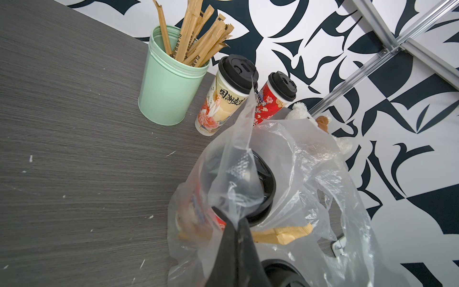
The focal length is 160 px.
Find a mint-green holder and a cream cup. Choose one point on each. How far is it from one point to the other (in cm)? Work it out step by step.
Mint-green holder: at (169, 89), depth ≈ 28.5 cm
Cream cup: at (225, 99), depth ≈ 31.1 cm
Offset in the image plane ≈ 9.8 cm
Depth offset = 31.1 - 28.5 = 2.6 cm
Straight-line distance = sqrt(offset in the image plane^2 + depth offset^2) = sqrt(9.8^2 + 2.6^2) = 10.1 cm
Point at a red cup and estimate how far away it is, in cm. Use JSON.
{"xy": [270, 99], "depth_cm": 40.3}
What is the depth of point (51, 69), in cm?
28.6
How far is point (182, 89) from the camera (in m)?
0.29
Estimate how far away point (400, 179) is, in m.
0.58
